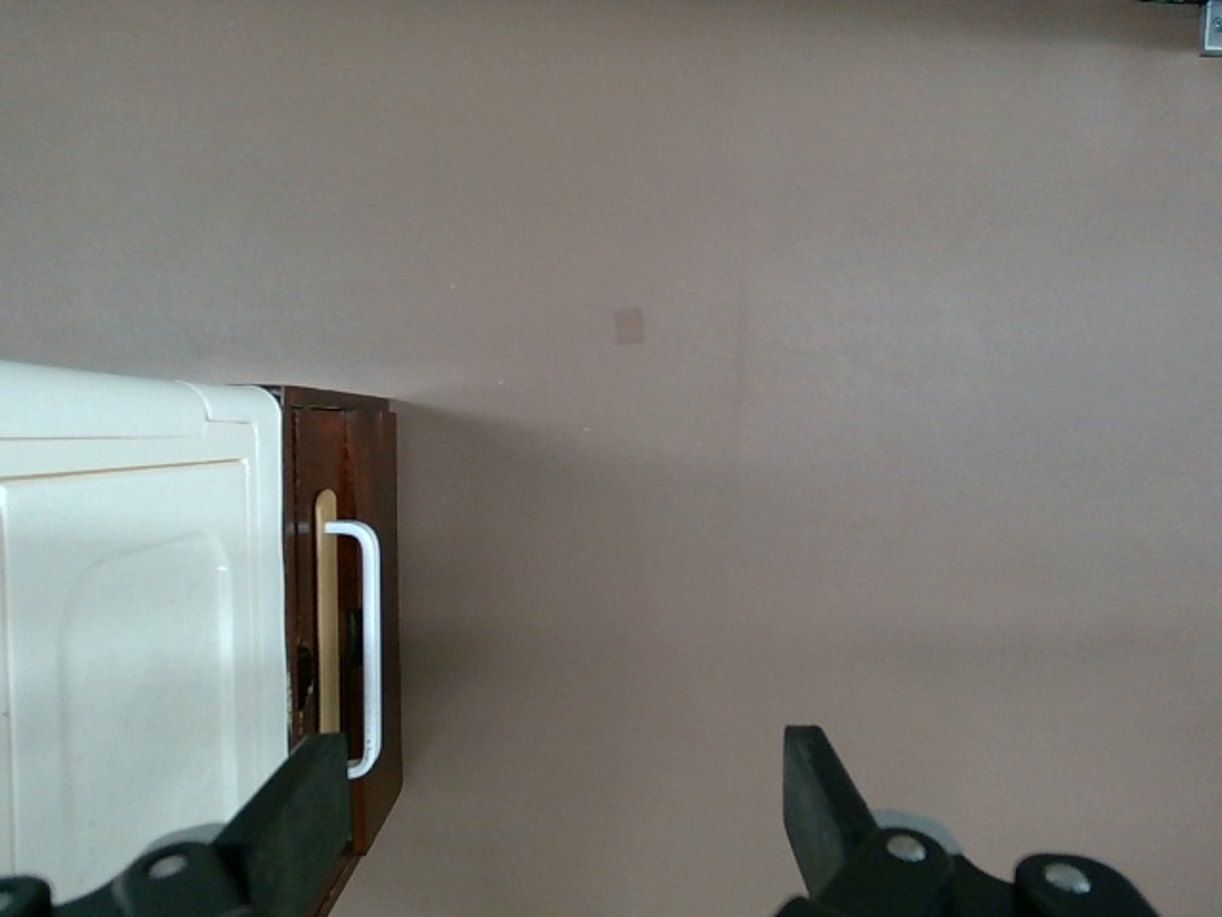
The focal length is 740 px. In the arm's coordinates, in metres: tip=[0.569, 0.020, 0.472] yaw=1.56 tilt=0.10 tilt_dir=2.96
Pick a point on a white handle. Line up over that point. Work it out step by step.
White handle: at (371, 554)
Where the gripper would land: (590, 493)
Offset right in the image ≈ -0.140 m
Offset up in the image ≈ -0.023 m
Image right, in the arm's axes = (cos(yaw), sin(yaw)) = (cos(1.56), sin(1.56)) = (0.011, 1.000)
Image up, in the arm's axes = (-sin(yaw), cos(yaw)) = (-1.000, 0.011)
Move = offset right × image right + offset up × image up = -0.140 × (0.011, 1.000) + (-0.023) × (-1.000, 0.011) = (0.021, -0.140) m
Target = tip + move = (0.569, 0.020) + (0.021, -0.140) = (0.590, -0.120) m
Length of the move = √(0.021² + (-0.140)²) = 0.142 m
Lined up before the move (within 0.02 m)? 0.142 ≥ 0.02, so no
